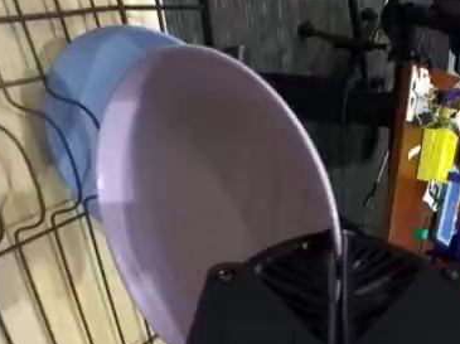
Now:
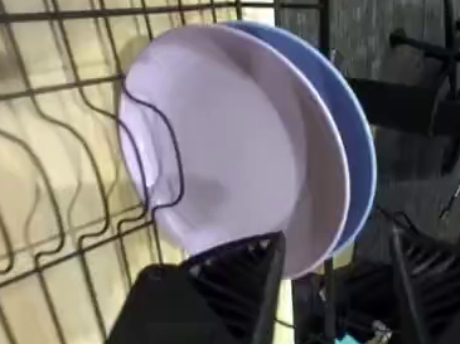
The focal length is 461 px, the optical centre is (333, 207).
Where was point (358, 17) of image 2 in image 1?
[264, 11]
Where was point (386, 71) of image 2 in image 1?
[297, 64]
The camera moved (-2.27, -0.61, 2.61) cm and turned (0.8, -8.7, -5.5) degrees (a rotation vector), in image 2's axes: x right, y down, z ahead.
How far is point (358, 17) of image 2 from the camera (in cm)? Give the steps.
Match in image 1: (264, 11)
Lens distortion: small
Without the rotation = (264, 11) rotated by (-0.8, 8.7, 5.5) degrees = (353, 18)
Shift in x = 353 - 358 = -5 px, too small to triangulate
Depth by eye ≈ 190.9 cm
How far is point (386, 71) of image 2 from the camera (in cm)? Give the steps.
Match in image 1: (297, 64)
Lens distortion: small
Without the rotation = (297, 64) rotated by (-0.8, 8.7, 5.5) degrees = (381, 71)
Shift in x = 381 - 386 = -5 px, too small to triangulate
Depth by eye ≈ 216.3 cm
